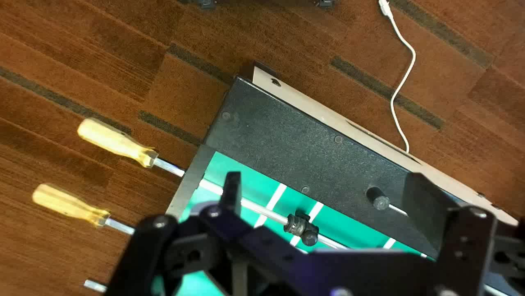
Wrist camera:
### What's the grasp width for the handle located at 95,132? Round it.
0.04 meters

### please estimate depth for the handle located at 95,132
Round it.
0.47 meters

